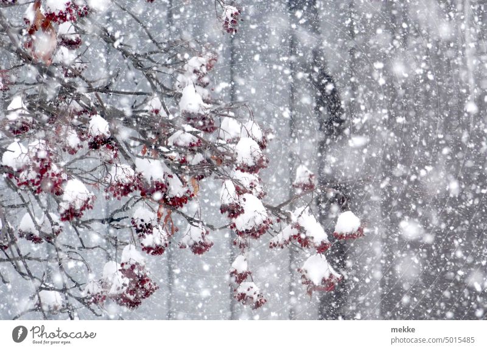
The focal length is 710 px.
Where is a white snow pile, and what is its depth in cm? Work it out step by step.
Pixel: (318, 270)
Opposite edges: (304, 264), (339, 278)
Size in the image = √((339 - 304)² + (278 - 264)²) = 38 px
True size ≈ 9.0 cm
Depth = focal length · true size / size in the image = 710 · 9.0 / 38 = 168.2 cm
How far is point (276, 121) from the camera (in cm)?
184.6
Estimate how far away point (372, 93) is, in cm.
191.0
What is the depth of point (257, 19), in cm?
186.0
